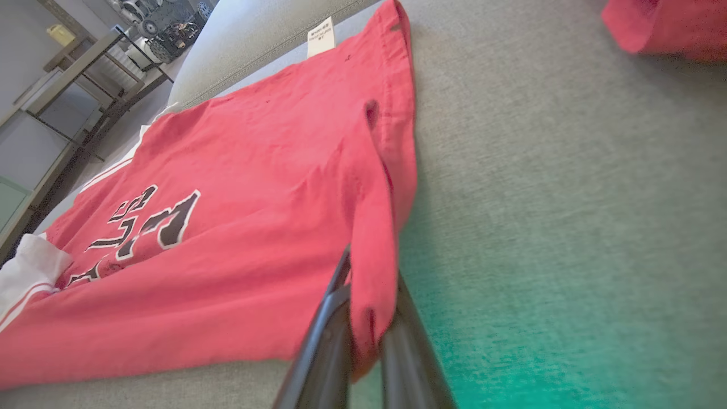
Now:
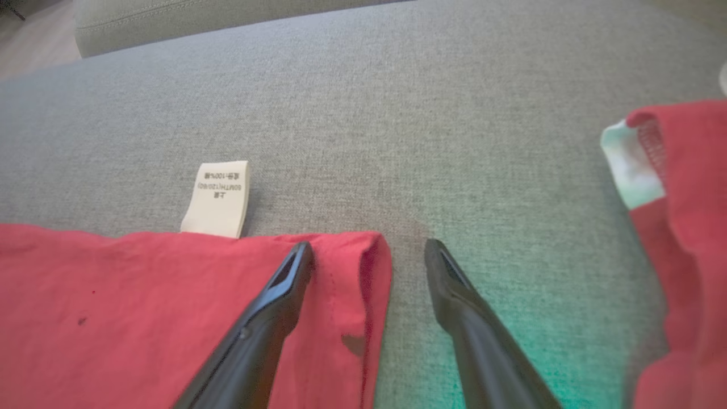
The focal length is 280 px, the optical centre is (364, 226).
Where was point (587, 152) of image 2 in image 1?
out of view
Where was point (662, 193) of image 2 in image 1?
out of view
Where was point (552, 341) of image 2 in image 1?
[547, 33]
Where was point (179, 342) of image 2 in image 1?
[332, 128]
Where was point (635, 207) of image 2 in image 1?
out of view
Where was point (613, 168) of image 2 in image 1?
out of view
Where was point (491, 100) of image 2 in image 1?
out of view
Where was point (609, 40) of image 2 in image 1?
out of view
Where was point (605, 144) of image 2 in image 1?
out of view
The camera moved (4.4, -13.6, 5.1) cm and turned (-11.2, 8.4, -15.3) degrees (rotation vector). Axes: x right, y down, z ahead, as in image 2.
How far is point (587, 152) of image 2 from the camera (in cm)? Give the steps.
Same point in image 1: out of view, so can't triangulate
Estimated depth ≈ 10.9 cm
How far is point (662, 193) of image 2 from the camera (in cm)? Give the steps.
Same point in image 1: out of view, so can't triangulate
Estimated depth ≈ 7.6 cm
